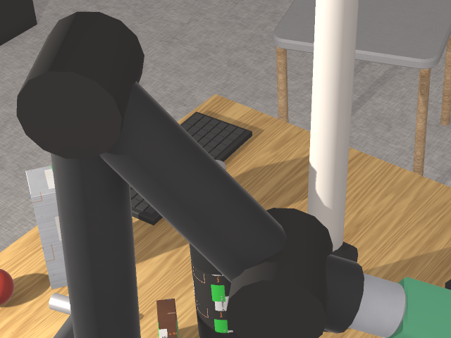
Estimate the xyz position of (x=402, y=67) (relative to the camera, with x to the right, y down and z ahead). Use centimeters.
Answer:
(57.4, -32.9, 343.1)

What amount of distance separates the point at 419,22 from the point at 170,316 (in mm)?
1487

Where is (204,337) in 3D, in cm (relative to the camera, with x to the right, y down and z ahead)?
(-3.2, 25.0, 156.1)

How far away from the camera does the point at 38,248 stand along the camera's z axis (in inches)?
69.35

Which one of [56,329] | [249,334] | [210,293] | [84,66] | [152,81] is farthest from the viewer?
[152,81]

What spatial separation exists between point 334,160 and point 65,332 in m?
0.49

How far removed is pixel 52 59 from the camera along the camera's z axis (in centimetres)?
89.4

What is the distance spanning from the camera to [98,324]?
1.08 meters

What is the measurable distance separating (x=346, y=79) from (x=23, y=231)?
172.0 centimetres

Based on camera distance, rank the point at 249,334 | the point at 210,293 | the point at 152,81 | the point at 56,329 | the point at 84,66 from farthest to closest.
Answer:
1. the point at 152,81
2. the point at 56,329
3. the point at 210,293
4. the point at 249,334
5. the point at 84,66

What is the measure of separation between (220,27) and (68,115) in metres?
2.84

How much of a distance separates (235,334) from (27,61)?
2.26 m

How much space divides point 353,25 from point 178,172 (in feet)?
1.52

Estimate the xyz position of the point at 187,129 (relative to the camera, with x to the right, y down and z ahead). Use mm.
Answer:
(-72, -75, 1981)

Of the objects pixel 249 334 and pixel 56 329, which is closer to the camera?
pixel 249 334

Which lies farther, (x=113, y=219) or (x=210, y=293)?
(x=210, y=293)

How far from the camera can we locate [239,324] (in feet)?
3.21

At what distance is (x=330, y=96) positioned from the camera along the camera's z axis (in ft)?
4.46

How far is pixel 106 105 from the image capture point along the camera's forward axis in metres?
0.89

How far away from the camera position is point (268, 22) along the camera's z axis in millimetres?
3715

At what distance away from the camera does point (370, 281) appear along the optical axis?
1010 millimetres

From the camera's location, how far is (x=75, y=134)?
2.998ft
